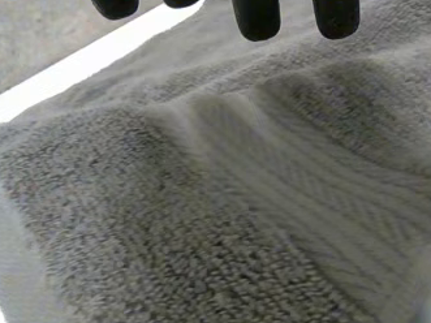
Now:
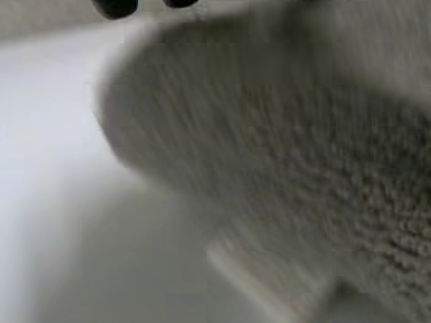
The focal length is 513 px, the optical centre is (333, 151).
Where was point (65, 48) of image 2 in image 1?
[132, 37]
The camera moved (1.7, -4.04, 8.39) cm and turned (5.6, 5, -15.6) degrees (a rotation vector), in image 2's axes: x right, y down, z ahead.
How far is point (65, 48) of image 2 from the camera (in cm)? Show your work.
In image 1: (132, 37)
Lens distortion: small
Without the rotation = (132, 37) rotated by (-5.6, -5, 15.6) degrees = (117, 29)
Parallax in x = 117 - 65 = 52 px
Pixels from centre = 117 - 333 = -216 px
Depth = (focal length × move right - pixels from centre × move ahead) / parallax = (513 × 1.7 - (-216) × 8.39) / 52 = (872.1 - (-1812.24)) / 52 = 2684.34 / 52 = 51.6 cm
